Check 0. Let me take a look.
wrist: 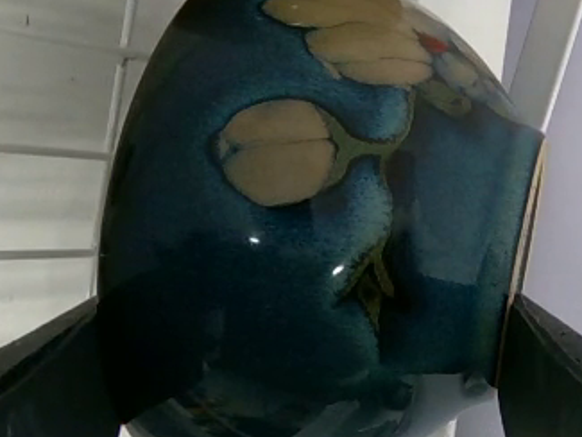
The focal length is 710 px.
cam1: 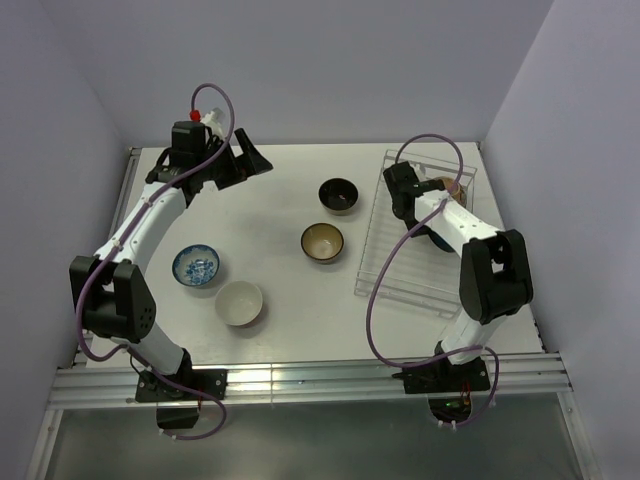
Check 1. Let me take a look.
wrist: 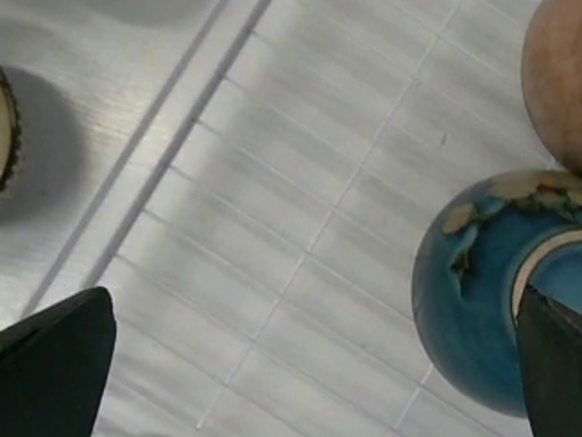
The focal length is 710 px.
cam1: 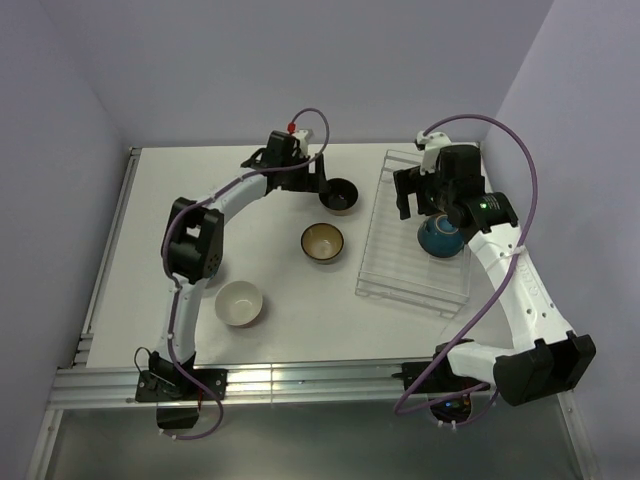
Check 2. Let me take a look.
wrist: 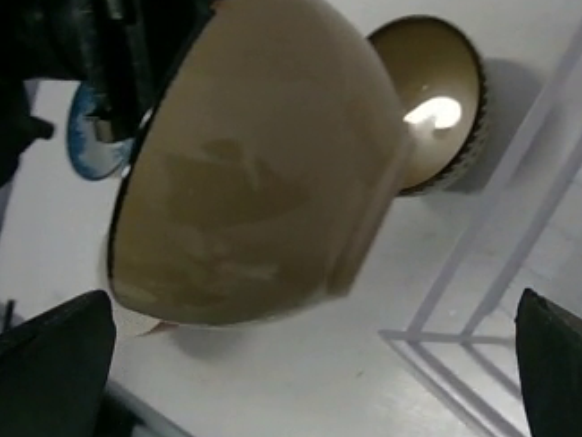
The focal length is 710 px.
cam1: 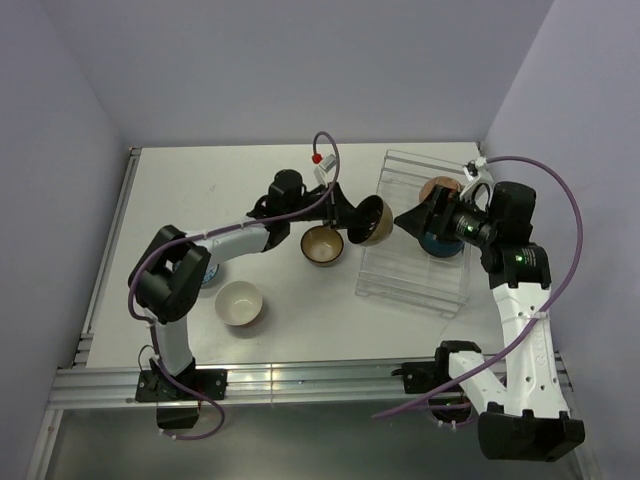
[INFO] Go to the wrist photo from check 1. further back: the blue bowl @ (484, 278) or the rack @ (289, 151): rack
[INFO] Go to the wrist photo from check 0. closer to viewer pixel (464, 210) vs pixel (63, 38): pixel (464, 210)
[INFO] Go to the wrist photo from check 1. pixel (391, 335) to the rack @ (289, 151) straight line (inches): 5
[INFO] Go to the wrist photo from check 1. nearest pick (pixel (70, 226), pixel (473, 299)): pixel (473, 299)
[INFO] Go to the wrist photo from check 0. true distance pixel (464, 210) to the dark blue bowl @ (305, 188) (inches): 1
